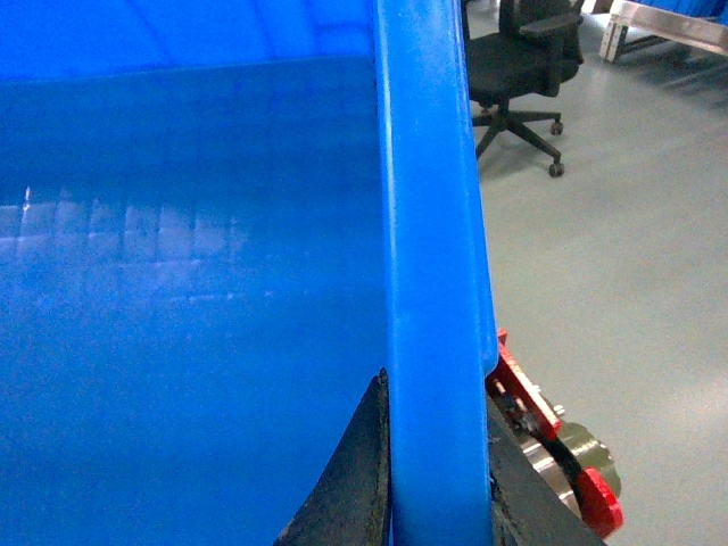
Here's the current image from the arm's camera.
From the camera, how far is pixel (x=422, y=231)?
about 79mm
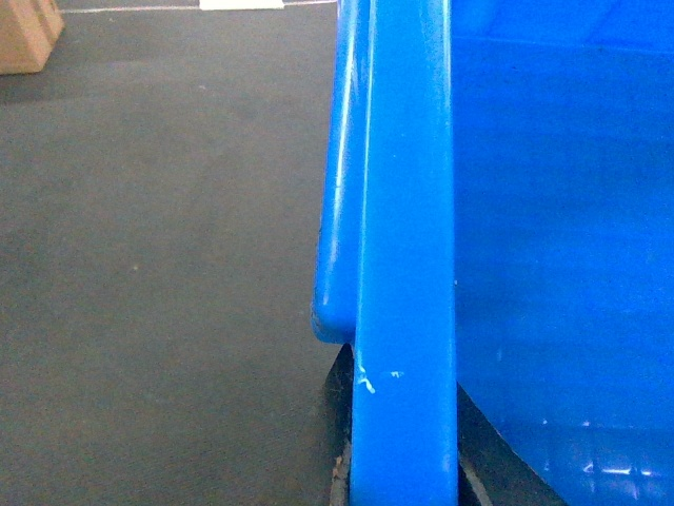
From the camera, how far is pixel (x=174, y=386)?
about 378mm
